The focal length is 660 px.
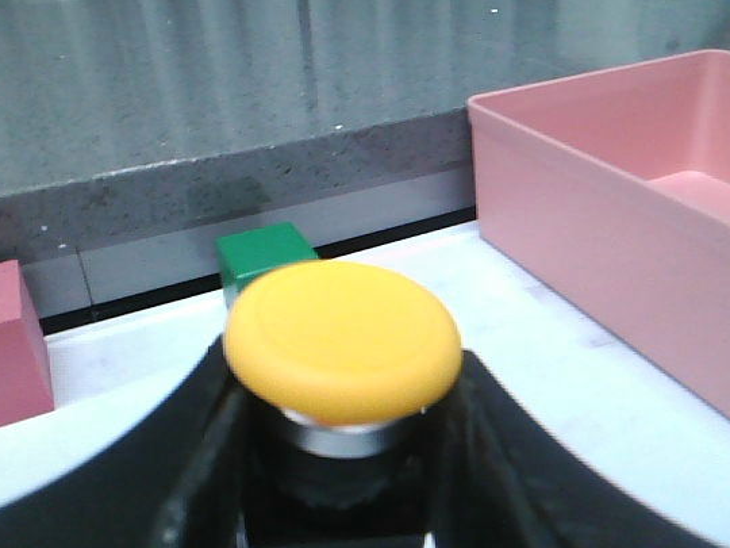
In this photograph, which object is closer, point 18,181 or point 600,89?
point 18,181

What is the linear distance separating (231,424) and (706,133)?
55.4 cm

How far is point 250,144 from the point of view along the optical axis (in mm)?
400

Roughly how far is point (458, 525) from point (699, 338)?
265 millimetres

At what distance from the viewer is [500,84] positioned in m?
0.491

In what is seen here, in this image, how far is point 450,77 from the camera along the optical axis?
0.508m

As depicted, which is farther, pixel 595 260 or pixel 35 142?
pixel 35 142

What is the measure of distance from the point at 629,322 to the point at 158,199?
0.893 feet

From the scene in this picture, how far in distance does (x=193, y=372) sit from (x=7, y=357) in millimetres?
262

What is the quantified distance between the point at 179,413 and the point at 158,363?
30.0cm

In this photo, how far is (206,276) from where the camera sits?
43.4 centimetres

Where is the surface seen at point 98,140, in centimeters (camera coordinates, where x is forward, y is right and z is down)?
(41.3, -16.8, -8.4)

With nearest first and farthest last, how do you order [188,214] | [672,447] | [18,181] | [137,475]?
[137,475] → [672,447] → [18,181] → [188,214]

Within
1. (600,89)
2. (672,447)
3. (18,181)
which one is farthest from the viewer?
(600,89)

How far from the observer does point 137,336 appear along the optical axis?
394 mm

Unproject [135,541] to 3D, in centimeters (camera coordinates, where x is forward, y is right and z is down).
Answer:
(6.1, -2.1, 2.4)

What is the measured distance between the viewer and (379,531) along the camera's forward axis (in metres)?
0.111

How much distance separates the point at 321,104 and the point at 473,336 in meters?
0.198

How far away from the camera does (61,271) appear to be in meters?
0.385

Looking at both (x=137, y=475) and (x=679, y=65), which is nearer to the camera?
(x=137, y=475)

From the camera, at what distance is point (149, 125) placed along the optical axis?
1.430 feet

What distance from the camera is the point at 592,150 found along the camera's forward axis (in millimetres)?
498

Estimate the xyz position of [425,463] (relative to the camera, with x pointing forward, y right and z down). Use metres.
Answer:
(0.114, 0.010, 0.032)
